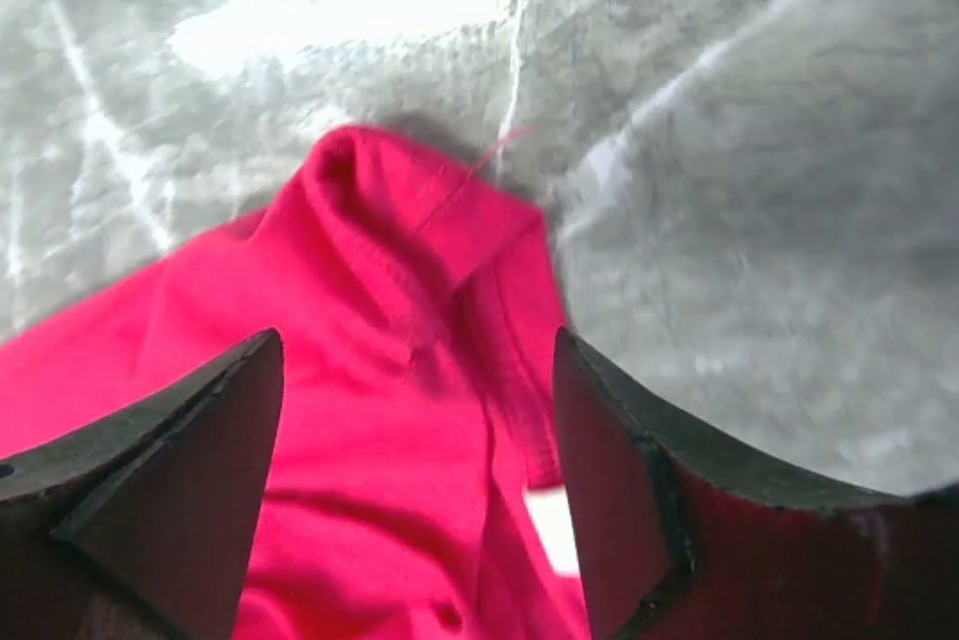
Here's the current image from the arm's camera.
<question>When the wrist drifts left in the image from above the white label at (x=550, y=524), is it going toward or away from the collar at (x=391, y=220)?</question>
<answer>Toward</answer>
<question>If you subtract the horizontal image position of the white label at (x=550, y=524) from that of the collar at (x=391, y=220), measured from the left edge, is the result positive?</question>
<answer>No</answer>
